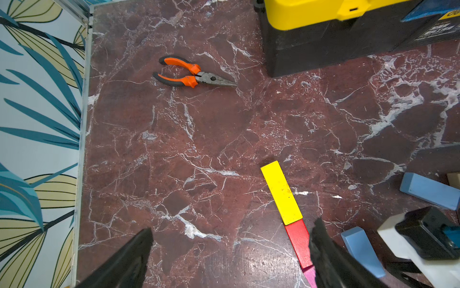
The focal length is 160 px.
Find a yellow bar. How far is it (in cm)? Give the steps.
Pixel: (285, 200)
Endpoints: (272, 196), (290, 189)
Span in pixels = sqrt((290 - 272)^2 + (196 - 189)^2) = 19 px
Real span ≈ 2.9 cm
Depth = focal length * real span / span in pixels = 160 * 2.9 / 19 = 24.4 cm
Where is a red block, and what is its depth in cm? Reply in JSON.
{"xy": [296, 229], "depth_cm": 24.6}
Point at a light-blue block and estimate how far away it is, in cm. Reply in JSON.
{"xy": [355, 238], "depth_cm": 23.5}
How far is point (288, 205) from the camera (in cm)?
25.2
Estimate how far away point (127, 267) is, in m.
0.07
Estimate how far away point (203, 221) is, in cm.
28.0
